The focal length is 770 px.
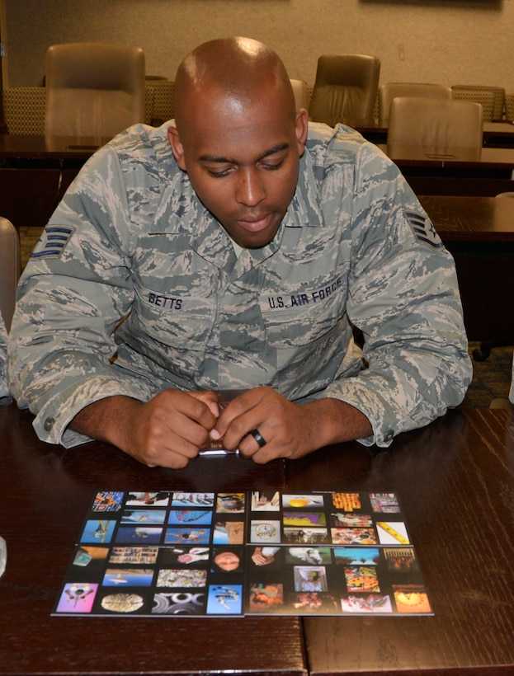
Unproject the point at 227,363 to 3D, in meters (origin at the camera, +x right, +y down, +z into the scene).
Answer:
(-0.06, 0.05, 1.51)

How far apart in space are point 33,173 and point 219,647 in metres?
3.06

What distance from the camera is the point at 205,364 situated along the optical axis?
1.51m

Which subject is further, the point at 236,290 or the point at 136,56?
the point at 136,56

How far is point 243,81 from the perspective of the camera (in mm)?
1190

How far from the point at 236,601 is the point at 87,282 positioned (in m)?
0.72

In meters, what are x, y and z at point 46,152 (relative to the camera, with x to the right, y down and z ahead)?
(-0.95, -0.84, 3.48)

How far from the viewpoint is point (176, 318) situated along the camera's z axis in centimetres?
143

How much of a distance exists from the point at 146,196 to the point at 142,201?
1cm

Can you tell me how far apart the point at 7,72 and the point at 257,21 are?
275 centimetres

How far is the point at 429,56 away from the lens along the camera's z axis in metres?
8.61

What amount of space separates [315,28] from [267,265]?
774 centimetres

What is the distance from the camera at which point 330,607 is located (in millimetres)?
759

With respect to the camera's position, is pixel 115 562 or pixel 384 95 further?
pixel 384 95

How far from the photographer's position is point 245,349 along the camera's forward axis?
150cm

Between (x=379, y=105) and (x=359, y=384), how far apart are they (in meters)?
4.87

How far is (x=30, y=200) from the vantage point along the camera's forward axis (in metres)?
3.44

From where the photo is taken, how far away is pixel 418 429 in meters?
1.19

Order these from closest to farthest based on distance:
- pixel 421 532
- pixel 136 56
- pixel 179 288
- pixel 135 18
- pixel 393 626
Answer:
1. pixel 393 626
2. pixel 421 532
3. pixel 179 288
4. pixel 136 56
5. pixel 135 18

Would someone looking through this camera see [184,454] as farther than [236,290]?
No

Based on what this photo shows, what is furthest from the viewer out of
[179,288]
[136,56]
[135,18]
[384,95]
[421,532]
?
[135,18]

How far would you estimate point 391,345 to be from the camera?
1353 mm

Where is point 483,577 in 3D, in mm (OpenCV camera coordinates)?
(241, 255, 818)
